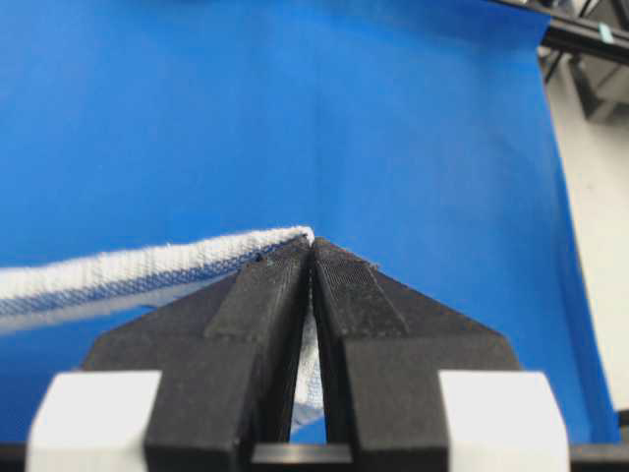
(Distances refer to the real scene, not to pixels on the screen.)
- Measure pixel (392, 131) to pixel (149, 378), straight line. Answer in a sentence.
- A string stretched from pixel (392, 131) to pixel (149, 378) would measure 37.2 centimeters.
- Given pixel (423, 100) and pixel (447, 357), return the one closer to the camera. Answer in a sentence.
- Checking pixel (423, 100) against pixel (447, 357), the one with less depth is pixel (447, 357).
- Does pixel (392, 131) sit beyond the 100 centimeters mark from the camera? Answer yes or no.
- No.
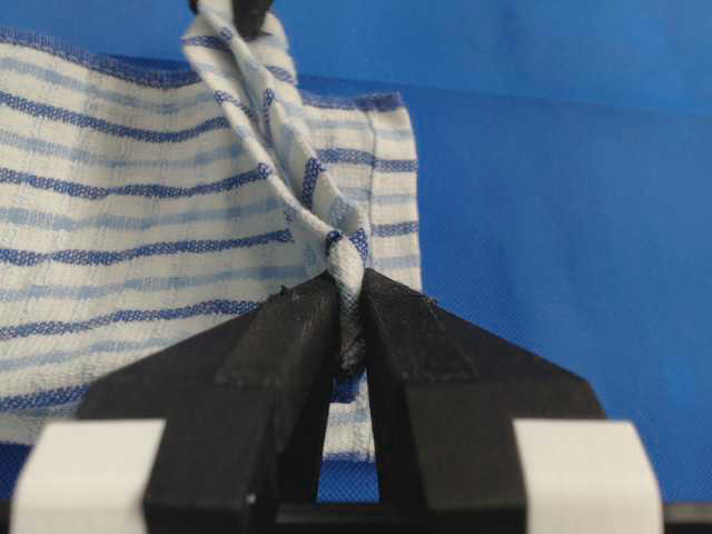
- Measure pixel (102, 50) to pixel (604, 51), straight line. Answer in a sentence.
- A string stretched from pixel (102, 50) to pixel (604, 51) would measure 21.4 centimeters.
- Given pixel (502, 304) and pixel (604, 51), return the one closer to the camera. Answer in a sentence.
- Checking pixel (502, 304) against pixel (604, 51), the one with less depth is pixel (502, 304).
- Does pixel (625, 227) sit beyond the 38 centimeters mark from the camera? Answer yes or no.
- No.
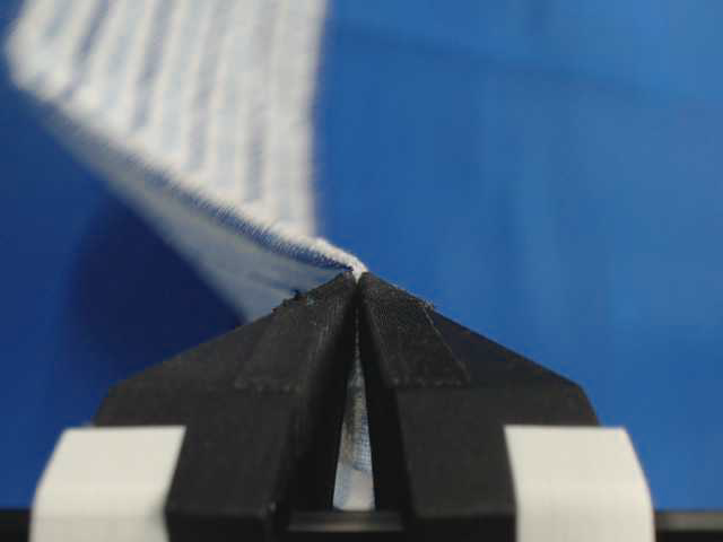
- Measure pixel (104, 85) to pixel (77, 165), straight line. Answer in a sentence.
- A string stretched from pixel (104, 85) to pixel (77, 165) would measure 4.0 centimeters.
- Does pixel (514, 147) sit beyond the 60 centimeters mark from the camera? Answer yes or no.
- No.
